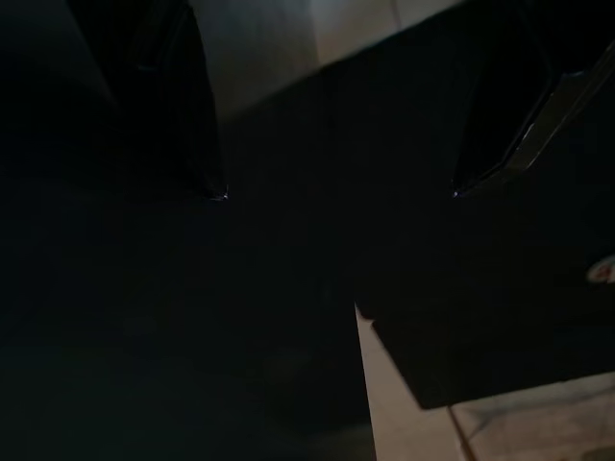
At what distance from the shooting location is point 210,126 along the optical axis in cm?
9.7

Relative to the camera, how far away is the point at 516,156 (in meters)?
0.082

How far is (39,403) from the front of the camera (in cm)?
9.4

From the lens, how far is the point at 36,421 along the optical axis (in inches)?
3.67

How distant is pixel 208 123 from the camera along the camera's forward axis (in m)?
0.094

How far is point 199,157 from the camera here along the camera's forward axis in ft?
0.297

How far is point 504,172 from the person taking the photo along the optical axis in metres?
0.088

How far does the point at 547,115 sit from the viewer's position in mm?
72

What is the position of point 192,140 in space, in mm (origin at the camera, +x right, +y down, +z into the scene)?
(-26, -22, 86)

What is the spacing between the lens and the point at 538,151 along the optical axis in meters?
0.081

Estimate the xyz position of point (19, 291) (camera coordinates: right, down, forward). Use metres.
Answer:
(-0.069, 0.013, 0.091)
